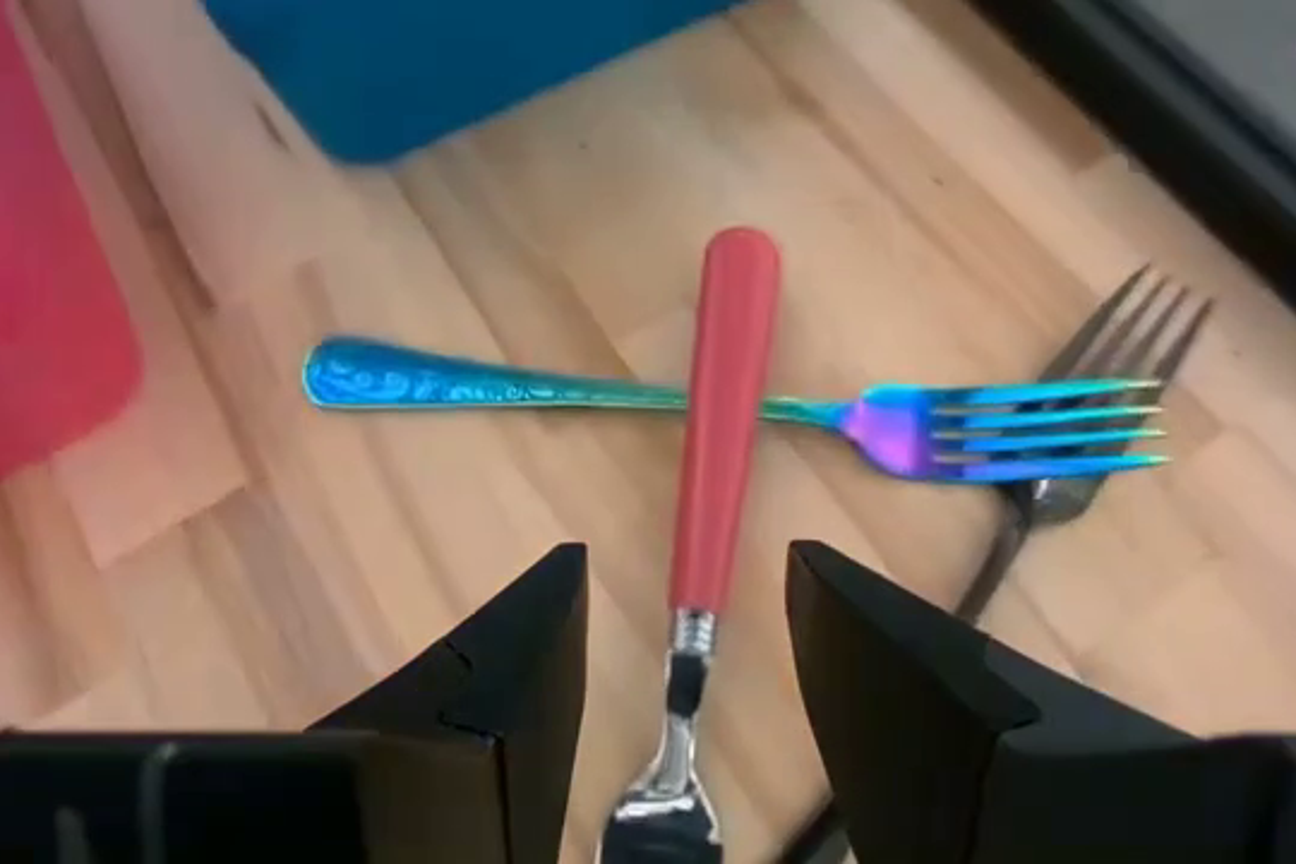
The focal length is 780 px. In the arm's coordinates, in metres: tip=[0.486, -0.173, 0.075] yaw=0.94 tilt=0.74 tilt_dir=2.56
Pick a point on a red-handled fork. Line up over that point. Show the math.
Red-handled fork: at (714, 428)
Spot straight below the gripper: (683, 635)
Gap right in the picture ≈ 0.007 m
Gap up in the picture ≈ 0.048 m
Picture right, in the arm's axes = (cos(yaw), sin(yaw)) = (cos(0.94), sin(0.94)) = (0.590, 0.808)
Picture up, in the arm's axes = (-sin(yaw), cos(yaw)) = (-0.808, 0.590)
Move = gap right · picture right + gap up · picture up = 0.007 · (0.590, 0.808) + 0.048 · (-0.808, 0.590) = (-0.035, 0.034) m
New position = tip + move = (0.486, -0.173) + (-0.035, 0.034) = (0.451, -0.139) m
Distance to move = √((-0.035)² + 0.034²) = 0.049 m
Lined up before the move (within 0.02 m)? 0.049 ≥ 0.02, so no
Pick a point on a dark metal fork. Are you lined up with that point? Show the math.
Dark metal fork: at (1098, 337)
Spot straight below the gripper: (683, 635)
Gap right in the picture ≈ 0.108 m
Gap up in the picture ≈ 0.075 m
Picture right, in the arm's axes = (cos(yaw), sin(yaw)) = (cos(0.94), sin(0.94)) = (0.590, 0.808)
Picture up, in the arm's axes = (-sin(yaw), cos(yaw)) = (-0.808, 0.590)
Move = gap right · picture right + gap up · picture up = 0.108 · (0.590, 0.808) + 0.075 · (-0.808, 0.590) = (0.003, 0.132) m
New position = tip + move = (0.486, -0.173) + (0.003, 0.132) = (0.489, -0.041) m
Distance to move = √(0.003² + 0.132²) = 0.132 m
Lined up (within 0.02 m)? 0.132 ≥ 0.02, so no
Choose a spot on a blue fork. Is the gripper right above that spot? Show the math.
Blue fork: at (582, 387)
Spot straight below the gripper: (683, 635)
Gap right in the picture ≈ -0.025 m
Gap up in the picture ≈ 0.061 m
Picture right, in the arm's axes = (cos(yaw), sin(yaw)) = (cos(0.94), sin(0.94)) = (0.590, 0.808)
Picture up, in the arm's axes = (-sin(yaw), cos(yaw)) = (-0.808, 0.590)
Move = gap right · picture right + gap up · picture up = -0.025 · (0.590, 0.808) + 0.061 · (-0.808, 0.590) = (-0.064, 0.016) m
New position = tip + move = (0.486, -0.173) + (-0.064, 0.016) = (0.422, -0.157) m
Distance to move = √((-0.064)² + 0.016²) = 0.066 m
Lined up (within 0.02 m)? 0.066 ≥ 0.02, so no
